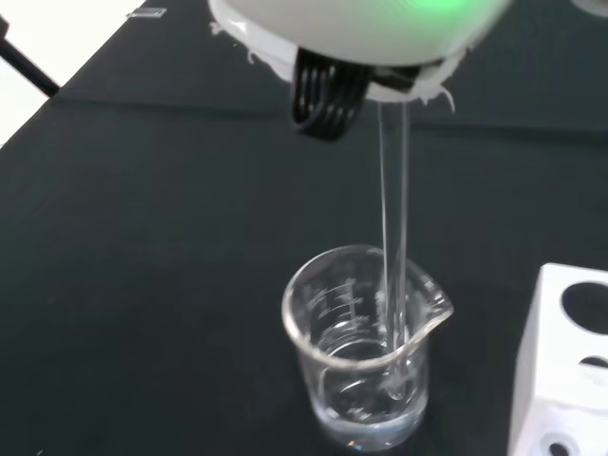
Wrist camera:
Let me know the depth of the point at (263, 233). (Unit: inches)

16.9 inches.

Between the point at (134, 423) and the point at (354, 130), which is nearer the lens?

The point at (134, 423).

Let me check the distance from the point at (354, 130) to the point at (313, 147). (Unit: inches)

1.6 inches.

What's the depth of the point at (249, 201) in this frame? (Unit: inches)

17.9 inches.

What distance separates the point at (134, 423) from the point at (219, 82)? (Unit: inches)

13.9 inches.

